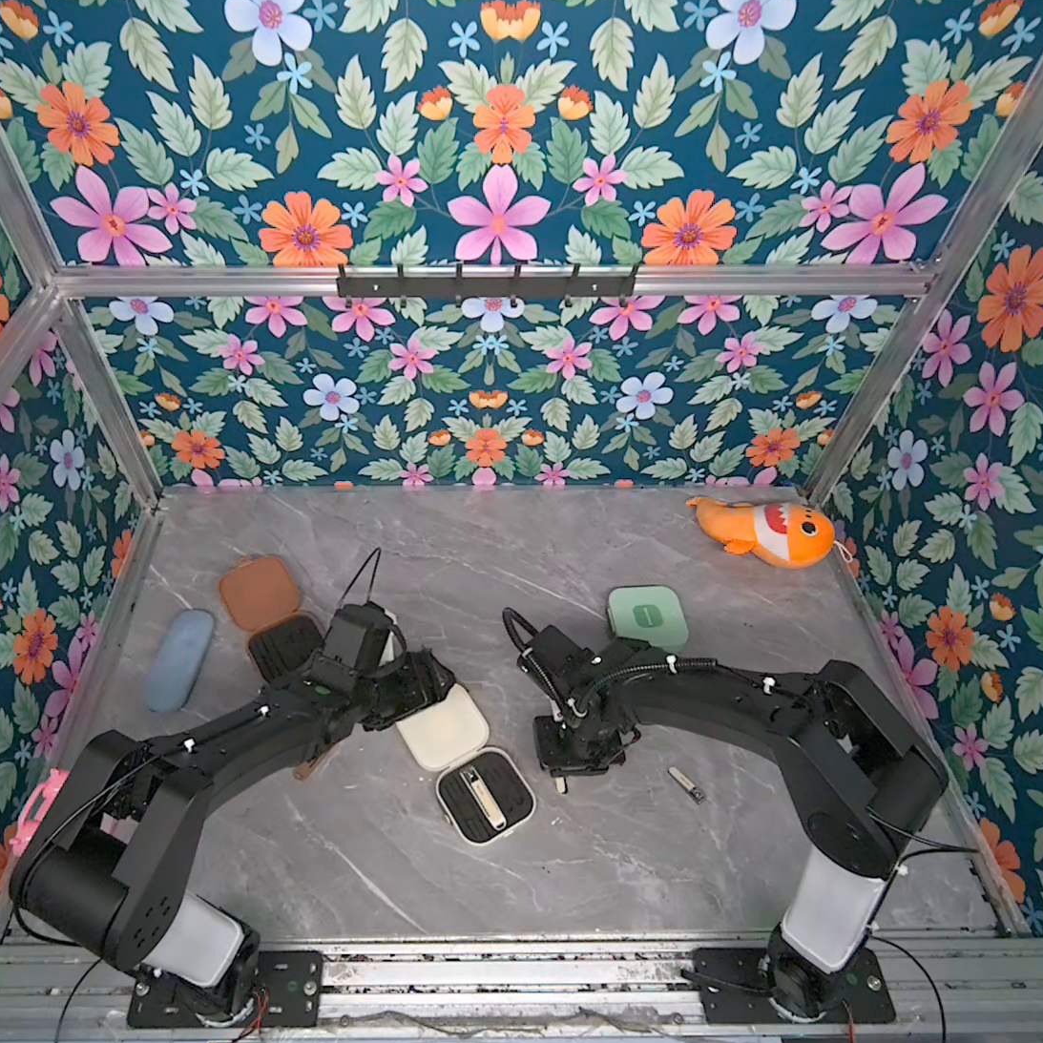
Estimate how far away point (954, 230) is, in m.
0.900
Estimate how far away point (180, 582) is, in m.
1.107
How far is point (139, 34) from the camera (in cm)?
74.4
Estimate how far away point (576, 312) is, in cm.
101.0
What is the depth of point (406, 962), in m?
0.783
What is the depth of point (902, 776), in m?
0.502
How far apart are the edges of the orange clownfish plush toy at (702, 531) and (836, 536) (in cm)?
19.0
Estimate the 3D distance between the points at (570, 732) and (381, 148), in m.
0.718
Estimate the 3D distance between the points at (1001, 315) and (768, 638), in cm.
50.2
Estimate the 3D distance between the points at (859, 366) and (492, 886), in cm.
93.1
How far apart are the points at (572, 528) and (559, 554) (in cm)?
6.5
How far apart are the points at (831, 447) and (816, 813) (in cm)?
86.3
